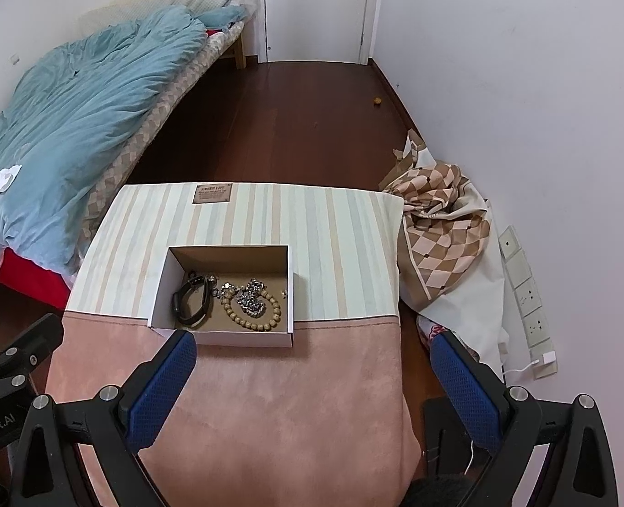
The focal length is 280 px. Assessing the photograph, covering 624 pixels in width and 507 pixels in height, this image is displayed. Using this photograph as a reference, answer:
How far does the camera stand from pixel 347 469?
0.272m

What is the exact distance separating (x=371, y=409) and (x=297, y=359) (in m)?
0.118

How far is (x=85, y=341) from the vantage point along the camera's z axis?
1.086 ft

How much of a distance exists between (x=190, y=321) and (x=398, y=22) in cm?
190.8

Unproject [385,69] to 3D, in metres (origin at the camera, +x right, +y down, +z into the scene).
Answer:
(0.526, -1.309, 1.655)

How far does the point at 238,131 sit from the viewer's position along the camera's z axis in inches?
53.12

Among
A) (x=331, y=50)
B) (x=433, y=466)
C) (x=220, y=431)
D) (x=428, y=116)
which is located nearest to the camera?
(x=220, y=431)

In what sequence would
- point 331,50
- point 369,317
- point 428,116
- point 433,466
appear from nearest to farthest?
point 369,317 → point 433,466 → point 428,116 → point 331,50

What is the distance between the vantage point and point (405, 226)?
2.548 ft

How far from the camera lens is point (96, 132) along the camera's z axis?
46.9 centimetres

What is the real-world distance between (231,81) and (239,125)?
68.8cm

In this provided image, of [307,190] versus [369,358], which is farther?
[307,190]

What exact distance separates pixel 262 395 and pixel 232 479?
0.408ft

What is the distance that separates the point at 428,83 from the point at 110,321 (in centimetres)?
146.0

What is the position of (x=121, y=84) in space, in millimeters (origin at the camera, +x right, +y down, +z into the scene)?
(-563, -498, 579)

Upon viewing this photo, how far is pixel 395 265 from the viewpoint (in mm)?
445

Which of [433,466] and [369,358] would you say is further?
[433,466]

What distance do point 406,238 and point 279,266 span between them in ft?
1.572

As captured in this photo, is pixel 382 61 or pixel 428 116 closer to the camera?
pixel 428 116

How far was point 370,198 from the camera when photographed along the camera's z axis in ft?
1.663

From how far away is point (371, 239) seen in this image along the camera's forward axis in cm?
45.8

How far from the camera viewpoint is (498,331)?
60.3 cm

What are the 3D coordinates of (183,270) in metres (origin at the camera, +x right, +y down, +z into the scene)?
(-0.195, 0.027, 0.399)
